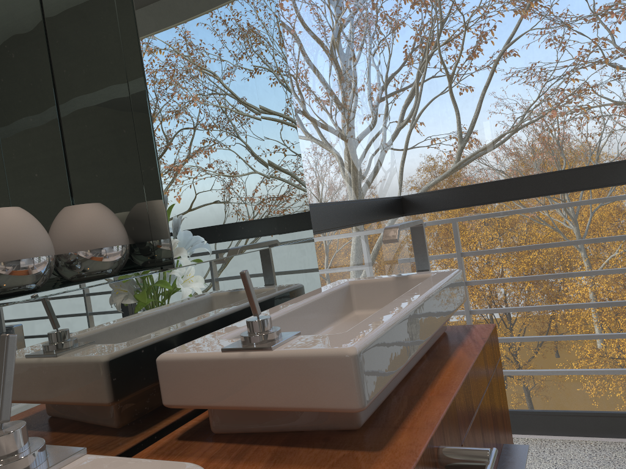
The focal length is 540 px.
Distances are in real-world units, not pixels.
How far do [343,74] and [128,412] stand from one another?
12.3m

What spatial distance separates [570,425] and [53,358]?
2117mm

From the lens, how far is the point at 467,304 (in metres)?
6.35

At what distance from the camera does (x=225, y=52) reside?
1235 millimetres

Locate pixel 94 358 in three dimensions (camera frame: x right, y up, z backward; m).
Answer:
(-0.34, -0.20, -0.83)

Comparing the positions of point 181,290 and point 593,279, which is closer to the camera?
point 181,290

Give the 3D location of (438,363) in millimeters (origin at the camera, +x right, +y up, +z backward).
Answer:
(254, -272, -1101)

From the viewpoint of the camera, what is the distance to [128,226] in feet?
3.40

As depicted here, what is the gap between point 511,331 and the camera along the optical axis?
52.8 metres

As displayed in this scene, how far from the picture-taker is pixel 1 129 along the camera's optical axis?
0.98m

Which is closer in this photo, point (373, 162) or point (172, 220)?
point (172, 220)

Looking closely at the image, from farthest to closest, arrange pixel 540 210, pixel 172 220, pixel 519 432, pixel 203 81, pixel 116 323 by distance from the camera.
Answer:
pixel 540 210 → pixel 519 432 → pixel 203 81 → pixel 172 220 → pixel 116 323

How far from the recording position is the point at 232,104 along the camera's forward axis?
4.05 feet

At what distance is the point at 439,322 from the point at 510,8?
12.8 ft

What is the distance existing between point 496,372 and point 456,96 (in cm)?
365

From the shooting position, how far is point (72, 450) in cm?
48

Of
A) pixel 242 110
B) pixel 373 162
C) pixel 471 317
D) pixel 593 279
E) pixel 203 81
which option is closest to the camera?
pixel 203 81

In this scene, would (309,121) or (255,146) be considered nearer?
(255,146)

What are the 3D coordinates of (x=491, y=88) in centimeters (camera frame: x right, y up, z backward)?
(146, 115, -443)

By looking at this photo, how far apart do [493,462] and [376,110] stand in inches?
552

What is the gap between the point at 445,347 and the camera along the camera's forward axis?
1.21 meters

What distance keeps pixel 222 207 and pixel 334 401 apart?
0.55 m

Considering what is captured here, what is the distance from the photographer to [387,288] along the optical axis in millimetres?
1408
